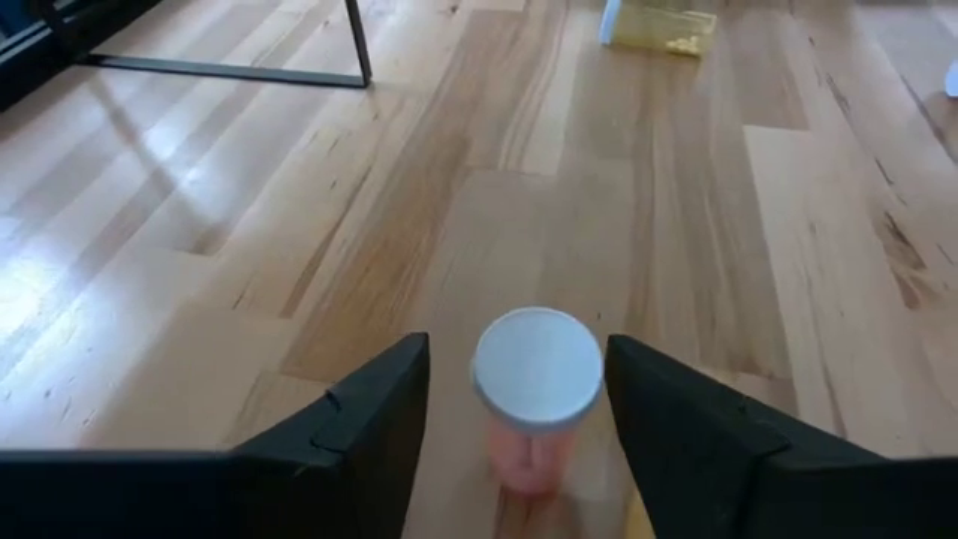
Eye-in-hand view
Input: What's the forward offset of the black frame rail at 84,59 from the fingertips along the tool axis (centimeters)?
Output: 23.8 centimeters
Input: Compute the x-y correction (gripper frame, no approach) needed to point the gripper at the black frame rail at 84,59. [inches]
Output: left: 10.5 inches / up: 3.1 inches
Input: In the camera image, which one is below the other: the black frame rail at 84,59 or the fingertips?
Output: the fingertips
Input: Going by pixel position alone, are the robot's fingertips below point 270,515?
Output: no
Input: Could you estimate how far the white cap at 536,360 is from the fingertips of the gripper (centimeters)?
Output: 1.2 centimeters
